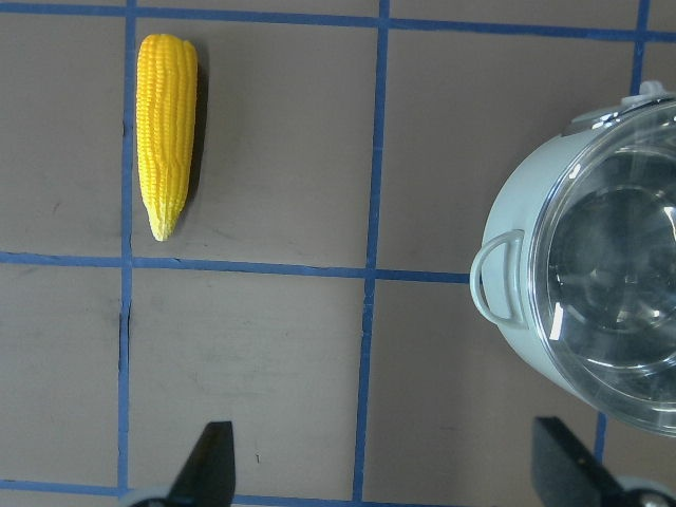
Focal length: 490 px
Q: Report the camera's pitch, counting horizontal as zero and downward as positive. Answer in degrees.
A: 85
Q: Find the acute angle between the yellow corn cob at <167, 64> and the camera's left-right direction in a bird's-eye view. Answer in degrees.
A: 86
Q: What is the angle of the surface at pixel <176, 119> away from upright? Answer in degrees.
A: 54
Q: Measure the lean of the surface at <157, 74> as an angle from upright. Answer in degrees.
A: 88
